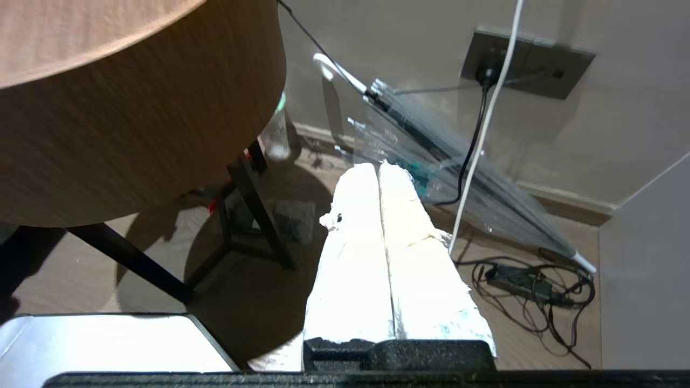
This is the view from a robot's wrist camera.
* **true distance the surface at x=323, y=117 to the surface at x=133, y=98:** 59.4 cm
* **lens-to-surface at x=634, y=198 distance:** 66.8 cm
* **farther one between the surface at x=273, y=76 and the surface at x=347, y=67:** the surface at x=347, y=67
* **camera proximity the surface at x=133, y=98 vs the surface at x=323, y=117:** the surface at x=133, y=98
* **measured depth of the surface at x=262, y=161:** 87.9 cm
